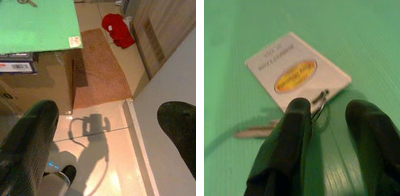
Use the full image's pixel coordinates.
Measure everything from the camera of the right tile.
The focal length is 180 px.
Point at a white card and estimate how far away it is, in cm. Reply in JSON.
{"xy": [297, 70], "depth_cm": 14.6}
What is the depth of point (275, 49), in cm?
17.0
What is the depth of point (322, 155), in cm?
10.6
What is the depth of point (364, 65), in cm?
15.5
